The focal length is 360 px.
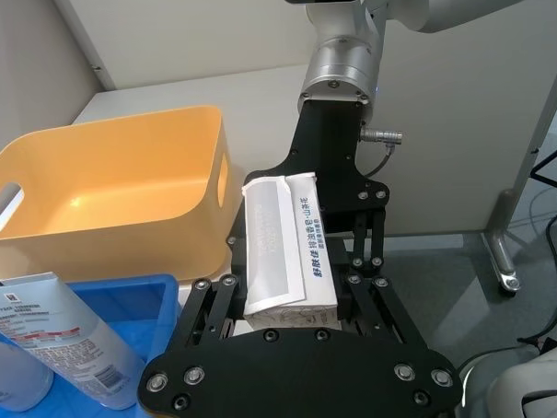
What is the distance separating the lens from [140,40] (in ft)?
2.537

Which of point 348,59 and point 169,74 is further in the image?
point 169,74

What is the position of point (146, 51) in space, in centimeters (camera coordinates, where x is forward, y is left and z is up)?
(79.1, 29.0, 34.7)

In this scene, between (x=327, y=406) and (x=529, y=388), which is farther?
(x=529, y=388)

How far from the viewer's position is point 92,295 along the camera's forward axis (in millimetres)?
358

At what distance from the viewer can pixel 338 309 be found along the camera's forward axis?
143 millimetres

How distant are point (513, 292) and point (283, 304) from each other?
1.223 meters

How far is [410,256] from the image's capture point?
4.176ft

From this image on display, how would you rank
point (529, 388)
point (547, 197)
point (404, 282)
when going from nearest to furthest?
point (529, 388) < point (404, 282) < point (547, 197)

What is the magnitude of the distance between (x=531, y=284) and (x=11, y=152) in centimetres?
137.6

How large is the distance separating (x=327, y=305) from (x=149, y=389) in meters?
0.068

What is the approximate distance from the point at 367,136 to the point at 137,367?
0.283 metres

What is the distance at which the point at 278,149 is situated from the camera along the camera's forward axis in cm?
59.5

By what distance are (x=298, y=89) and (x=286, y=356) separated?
27.06 inches

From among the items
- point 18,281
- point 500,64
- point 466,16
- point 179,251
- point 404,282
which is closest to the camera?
point 18,281

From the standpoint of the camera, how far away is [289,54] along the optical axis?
79.0 cm

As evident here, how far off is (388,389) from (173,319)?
0.861 ft

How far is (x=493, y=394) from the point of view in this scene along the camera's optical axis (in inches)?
22.06

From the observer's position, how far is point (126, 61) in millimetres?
810

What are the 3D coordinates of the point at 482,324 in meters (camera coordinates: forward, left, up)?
(1.073, -0.610, -0.345)

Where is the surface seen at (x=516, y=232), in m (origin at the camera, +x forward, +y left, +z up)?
(1.299, -0.858, -0.085)

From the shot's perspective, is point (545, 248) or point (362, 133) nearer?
point (362, 133)

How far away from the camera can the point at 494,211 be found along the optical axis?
1.135 metres
